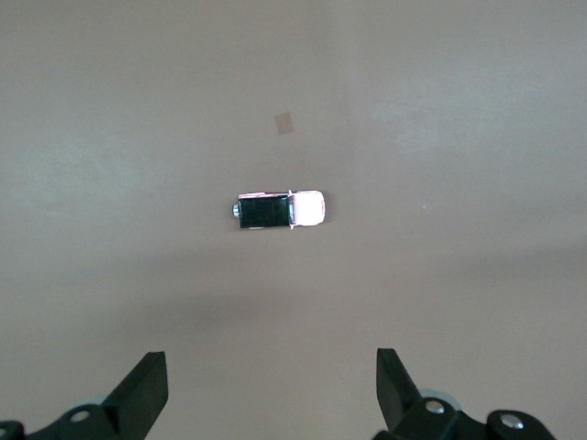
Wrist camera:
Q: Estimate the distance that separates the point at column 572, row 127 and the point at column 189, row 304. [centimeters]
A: 63.9 cm
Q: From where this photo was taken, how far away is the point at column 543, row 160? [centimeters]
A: 52.3 cm
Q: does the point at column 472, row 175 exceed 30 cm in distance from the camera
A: yes
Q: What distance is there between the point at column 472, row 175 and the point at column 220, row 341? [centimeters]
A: 47.2 cm
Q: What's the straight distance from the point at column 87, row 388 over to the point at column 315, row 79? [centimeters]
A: 62.6 cm
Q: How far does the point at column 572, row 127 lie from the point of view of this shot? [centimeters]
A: 51.5 cm
